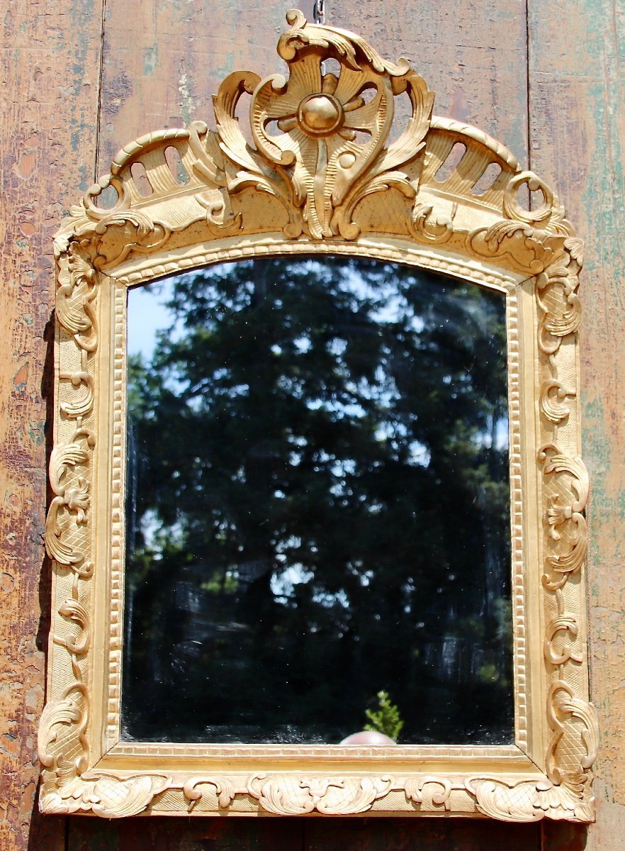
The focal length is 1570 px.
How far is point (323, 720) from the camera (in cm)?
138.0
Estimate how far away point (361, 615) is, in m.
1.395
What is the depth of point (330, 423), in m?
1.423
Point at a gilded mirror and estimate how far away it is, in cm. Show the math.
Position in the image: (277, 452)
Opposite edges: (319, 29), (319, 809)
Size in the image = 809 - 29 = 780 px
Physical size ~ 70.2 cm
Distance = focal length * physical size / size in the image = 1570 * 70.2 / 780 = 141.3 cm
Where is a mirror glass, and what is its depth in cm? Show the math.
Position in the image: (315, 508)
Opposite edges: (309, 259), (326, 743)
Size in the image = sqrt((326 - 309)**2 + (743 - 259)**2) = 484 px
Physical size ~ 43.4 cm
Distance = focal length * physical size / size in the image = 1570 * 43.4 / 484 = 140.8 cm
